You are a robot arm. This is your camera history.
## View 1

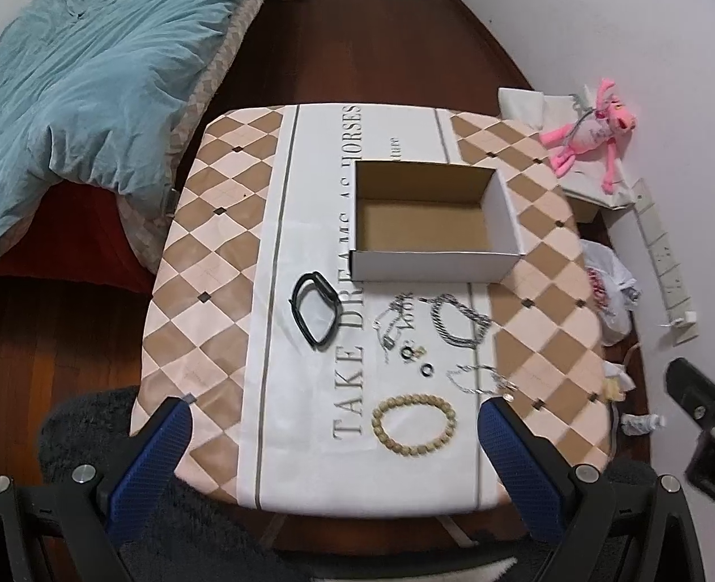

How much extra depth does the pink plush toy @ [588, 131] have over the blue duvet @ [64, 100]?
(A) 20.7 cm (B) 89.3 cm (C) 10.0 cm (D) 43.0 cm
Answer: (D) 43.0 cm
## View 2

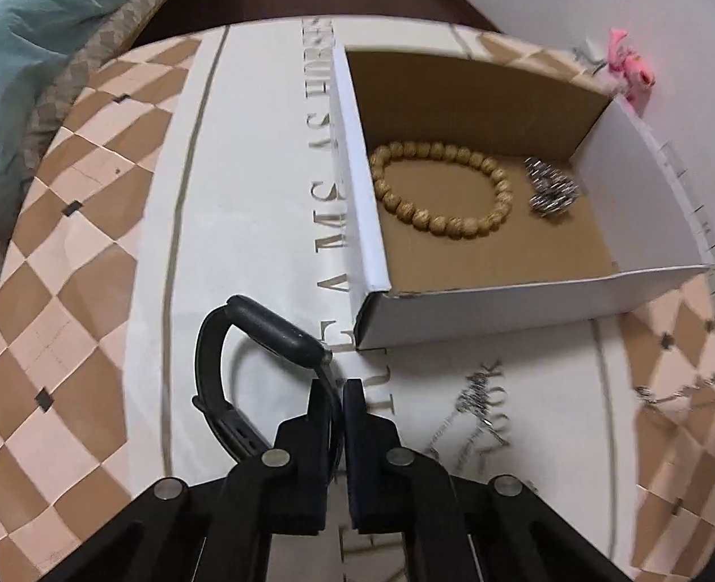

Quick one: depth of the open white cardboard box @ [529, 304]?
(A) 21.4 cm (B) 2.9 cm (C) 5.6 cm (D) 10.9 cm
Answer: (D) 10.9 cm
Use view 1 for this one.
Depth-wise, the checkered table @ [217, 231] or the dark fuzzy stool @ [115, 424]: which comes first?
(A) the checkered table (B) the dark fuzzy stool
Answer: (B) the dark fuzzy stool
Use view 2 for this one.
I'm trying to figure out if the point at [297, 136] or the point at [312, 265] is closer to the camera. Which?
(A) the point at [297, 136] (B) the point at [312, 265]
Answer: (B) the point at [312, 265]
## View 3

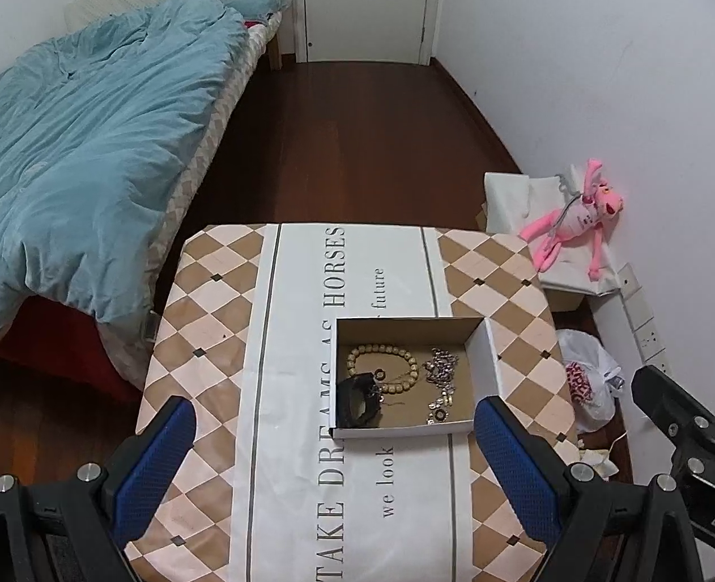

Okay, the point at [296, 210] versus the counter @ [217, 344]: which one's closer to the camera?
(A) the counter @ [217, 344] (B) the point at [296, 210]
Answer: (A) the counter @ [217, 344]
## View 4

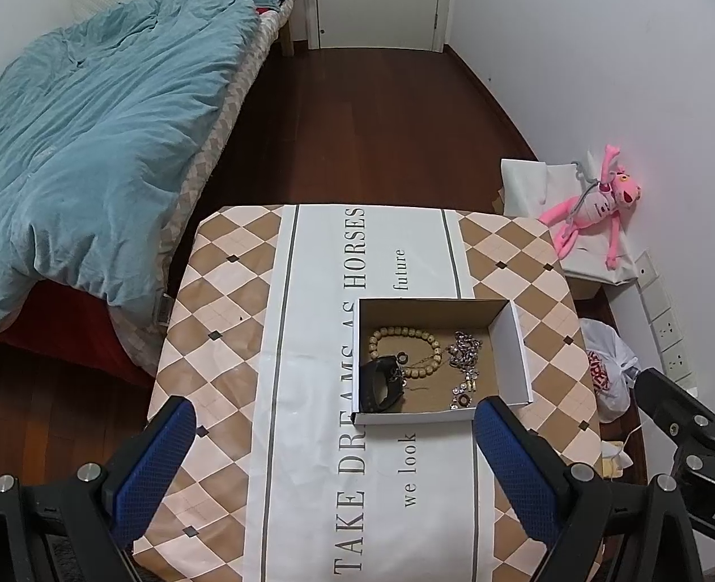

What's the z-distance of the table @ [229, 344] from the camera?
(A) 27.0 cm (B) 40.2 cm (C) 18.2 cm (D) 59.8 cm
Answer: (B) 40.2 cm
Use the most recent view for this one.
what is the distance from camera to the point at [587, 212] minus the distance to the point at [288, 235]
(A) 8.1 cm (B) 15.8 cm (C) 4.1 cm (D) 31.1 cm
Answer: (D) 31.1 cm
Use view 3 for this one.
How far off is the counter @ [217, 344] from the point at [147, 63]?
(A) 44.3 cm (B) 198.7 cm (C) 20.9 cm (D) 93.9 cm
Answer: (D) 93.9 cm
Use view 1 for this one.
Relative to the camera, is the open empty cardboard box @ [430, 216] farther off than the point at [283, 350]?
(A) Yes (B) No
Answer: (A) Yes
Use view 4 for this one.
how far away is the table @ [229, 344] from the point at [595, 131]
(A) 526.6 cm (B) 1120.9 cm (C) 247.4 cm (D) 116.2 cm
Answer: (D) 116.2 cm
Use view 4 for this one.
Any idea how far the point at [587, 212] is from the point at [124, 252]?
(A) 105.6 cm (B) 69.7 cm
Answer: (A) 105.6 cm
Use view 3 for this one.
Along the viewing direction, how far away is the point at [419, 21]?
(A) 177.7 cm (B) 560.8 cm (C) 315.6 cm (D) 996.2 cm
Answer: (A) 177.7 cm
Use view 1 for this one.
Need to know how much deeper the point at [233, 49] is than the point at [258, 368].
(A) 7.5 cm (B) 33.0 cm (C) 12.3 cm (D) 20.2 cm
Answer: (B) 33.0 cm
